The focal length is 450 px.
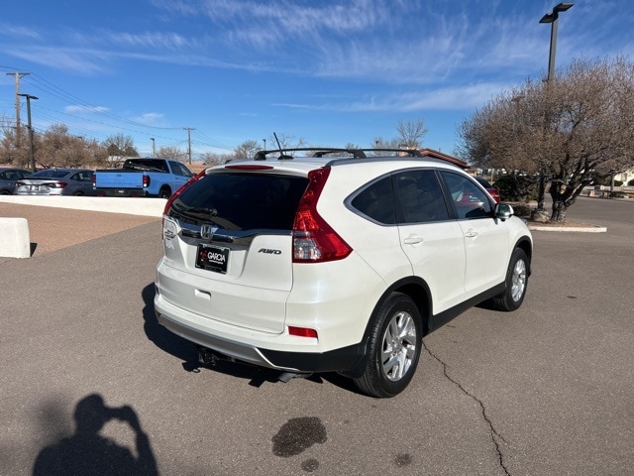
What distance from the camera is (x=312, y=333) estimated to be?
109 inches

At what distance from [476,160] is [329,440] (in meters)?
23.0

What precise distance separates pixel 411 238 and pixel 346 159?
78cm

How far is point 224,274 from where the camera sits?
10.1 feet

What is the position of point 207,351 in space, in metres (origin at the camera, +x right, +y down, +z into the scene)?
(-0.78, 0.81, 3.20)

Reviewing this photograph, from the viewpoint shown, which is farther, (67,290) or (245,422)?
(67,290)

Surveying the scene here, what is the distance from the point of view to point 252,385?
3.58 m

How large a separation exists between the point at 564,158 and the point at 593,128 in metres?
1.18

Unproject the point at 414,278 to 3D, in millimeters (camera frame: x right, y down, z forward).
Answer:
(736, 303, 3373)

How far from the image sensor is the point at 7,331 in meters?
4.64

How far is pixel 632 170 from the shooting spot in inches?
532

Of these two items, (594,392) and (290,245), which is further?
(594,392)

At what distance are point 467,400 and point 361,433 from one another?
37.0 inches

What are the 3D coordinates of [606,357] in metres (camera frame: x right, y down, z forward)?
(2.66, 1.10, 4.10)

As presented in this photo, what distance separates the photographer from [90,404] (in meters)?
3.28

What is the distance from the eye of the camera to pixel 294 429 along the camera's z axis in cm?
300

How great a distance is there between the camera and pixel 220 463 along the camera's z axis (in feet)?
8.73

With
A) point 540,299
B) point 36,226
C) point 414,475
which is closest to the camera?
point 414,475

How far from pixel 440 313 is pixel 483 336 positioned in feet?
3.72

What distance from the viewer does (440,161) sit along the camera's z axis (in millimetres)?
4262

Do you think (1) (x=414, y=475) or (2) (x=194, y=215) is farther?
(2) (x=194, y=215)

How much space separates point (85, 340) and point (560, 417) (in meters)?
4.21

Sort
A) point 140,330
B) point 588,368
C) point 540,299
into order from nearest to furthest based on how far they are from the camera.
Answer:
point 588,368
point 140,330
point 540,299
